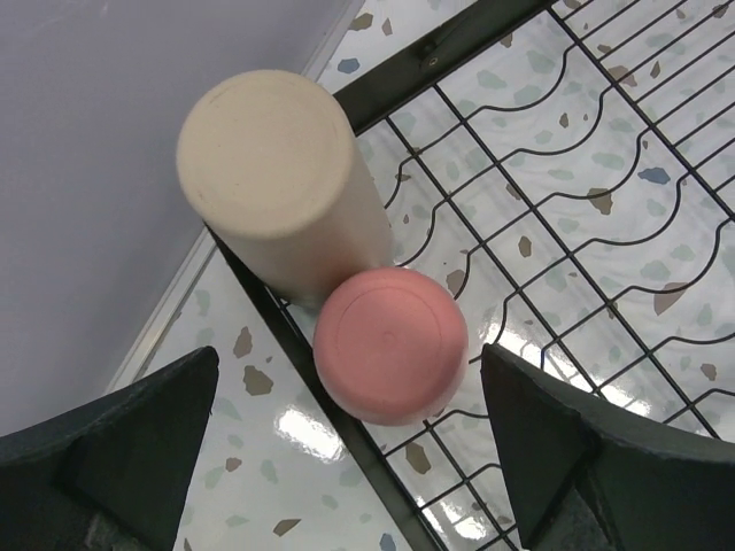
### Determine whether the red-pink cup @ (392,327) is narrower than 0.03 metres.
no

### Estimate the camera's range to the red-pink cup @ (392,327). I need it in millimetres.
158 millimetres

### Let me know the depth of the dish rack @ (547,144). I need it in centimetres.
29.8 centimetres

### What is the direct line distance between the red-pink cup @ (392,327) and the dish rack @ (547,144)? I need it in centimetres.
20.7 centimetres

